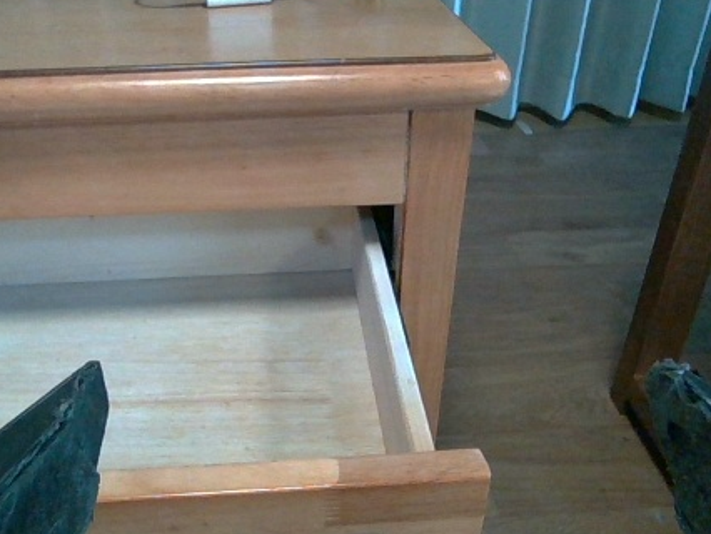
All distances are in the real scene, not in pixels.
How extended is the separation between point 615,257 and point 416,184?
0.896 metres

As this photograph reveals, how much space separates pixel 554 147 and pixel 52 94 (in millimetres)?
1445

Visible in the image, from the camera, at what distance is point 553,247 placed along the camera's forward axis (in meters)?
1.210

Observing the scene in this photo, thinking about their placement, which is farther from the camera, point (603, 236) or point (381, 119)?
point (603, 236)

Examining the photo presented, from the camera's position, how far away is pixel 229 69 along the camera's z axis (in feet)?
1.144

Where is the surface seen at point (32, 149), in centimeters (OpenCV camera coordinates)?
(-18.1, -6.6, 35.8)

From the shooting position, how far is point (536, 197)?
1.379 m

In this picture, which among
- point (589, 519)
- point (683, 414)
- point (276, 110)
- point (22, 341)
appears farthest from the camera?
point (589, 519)

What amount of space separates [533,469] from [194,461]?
0.515m

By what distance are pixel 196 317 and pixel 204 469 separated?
24.3cm

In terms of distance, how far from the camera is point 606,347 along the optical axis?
3.213 feet

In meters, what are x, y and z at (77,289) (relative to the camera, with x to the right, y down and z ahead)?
(-0.213, 0.017, 0.497)

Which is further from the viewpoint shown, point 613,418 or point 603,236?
point 603,236

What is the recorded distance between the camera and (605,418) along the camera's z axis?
85.8 cm

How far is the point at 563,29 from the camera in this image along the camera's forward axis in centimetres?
167.9

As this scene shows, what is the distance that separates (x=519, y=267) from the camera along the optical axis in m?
1.148

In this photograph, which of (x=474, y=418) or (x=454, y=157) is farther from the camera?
(x=474, y=418)

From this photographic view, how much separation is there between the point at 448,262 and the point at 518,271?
0.730m

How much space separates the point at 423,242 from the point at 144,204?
0.572 ft

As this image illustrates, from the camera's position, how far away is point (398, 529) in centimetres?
25.7

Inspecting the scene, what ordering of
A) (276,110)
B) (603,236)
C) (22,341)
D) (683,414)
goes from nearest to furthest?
(683,414)
(276,110)
(22,341)
(603,236)

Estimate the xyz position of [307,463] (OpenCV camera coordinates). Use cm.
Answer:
(-1.8, 7.1, 24.5)

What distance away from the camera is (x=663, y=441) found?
100mm
